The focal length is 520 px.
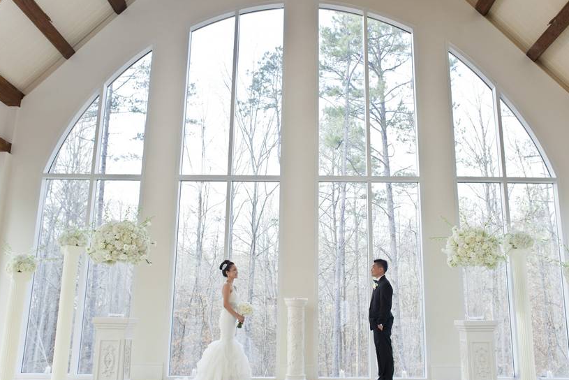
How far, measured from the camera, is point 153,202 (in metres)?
7.67

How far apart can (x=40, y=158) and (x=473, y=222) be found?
6529mm

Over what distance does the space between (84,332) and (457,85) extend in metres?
6.63

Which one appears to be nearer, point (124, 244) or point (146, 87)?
point (124, 244)

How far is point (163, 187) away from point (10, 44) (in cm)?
285

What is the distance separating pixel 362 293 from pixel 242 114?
327cm

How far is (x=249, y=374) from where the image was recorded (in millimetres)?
6196

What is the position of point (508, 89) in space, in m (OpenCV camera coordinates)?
(3.48, -1.57, 7.96)

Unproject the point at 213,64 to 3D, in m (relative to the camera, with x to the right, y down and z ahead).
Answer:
(-1.13, -2.01, 8.37)

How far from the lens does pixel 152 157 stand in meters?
7.84

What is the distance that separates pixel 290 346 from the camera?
6815 mm

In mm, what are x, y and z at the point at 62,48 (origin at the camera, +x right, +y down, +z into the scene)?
(-3380, -2154, 8041)

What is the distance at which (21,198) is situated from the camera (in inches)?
307

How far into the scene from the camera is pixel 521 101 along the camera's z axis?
7914 mm

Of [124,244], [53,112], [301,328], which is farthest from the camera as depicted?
[53,112]

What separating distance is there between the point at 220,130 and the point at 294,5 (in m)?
2.41

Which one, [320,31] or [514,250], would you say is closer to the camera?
[514,250]

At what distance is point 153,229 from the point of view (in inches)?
298

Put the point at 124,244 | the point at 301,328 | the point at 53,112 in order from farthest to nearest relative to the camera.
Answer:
the point at 53,112, the point at 301,328, the point at 124,244

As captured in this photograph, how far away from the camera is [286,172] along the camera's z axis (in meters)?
7.72

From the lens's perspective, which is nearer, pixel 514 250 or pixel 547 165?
pixel 514 250

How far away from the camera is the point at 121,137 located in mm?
8053

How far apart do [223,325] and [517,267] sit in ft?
11.9
